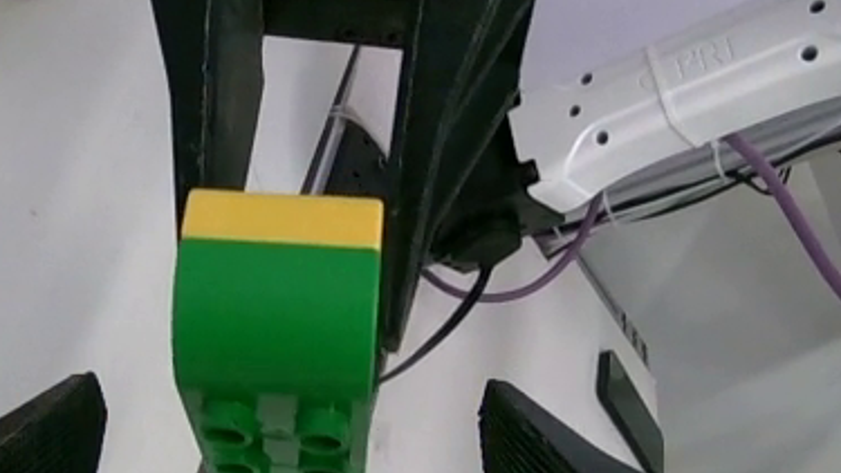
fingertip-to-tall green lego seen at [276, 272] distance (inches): 1.2
